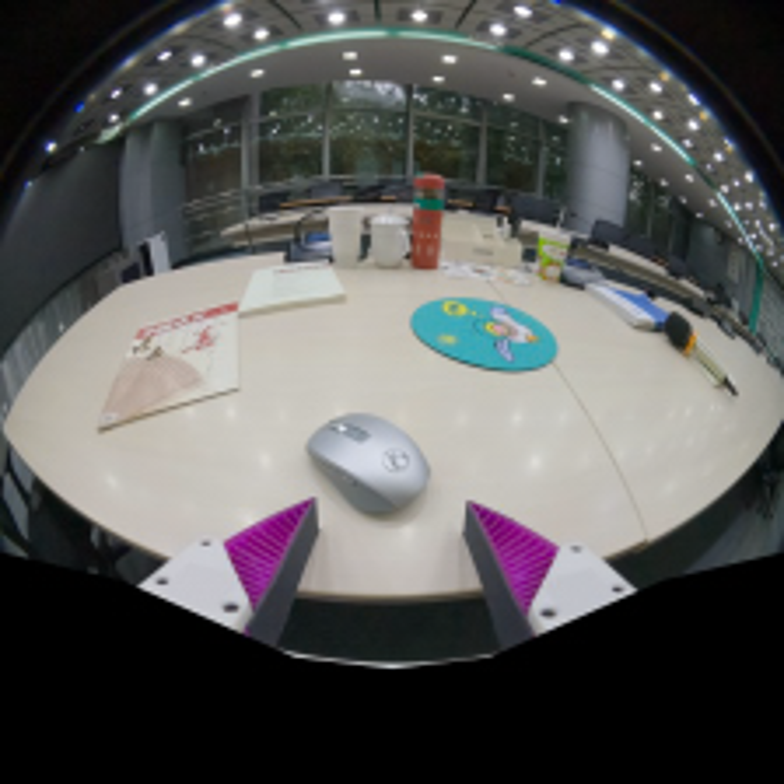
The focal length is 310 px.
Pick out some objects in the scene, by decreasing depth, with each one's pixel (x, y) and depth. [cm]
- white cup: [390, 239]; 60.5 cm
- white cup: [344, 222]; 57.6 cm
- red bottle: [428, 190]; 54.7 cm
- white notebook: [288, 285]; 53.5 cm
- round teal mouse pad: [467, 330]; 41.6 cm
- magazine: [176, 362]; 34.1 cm
- silver computer mouse: [376, 463]; 20.1 cm

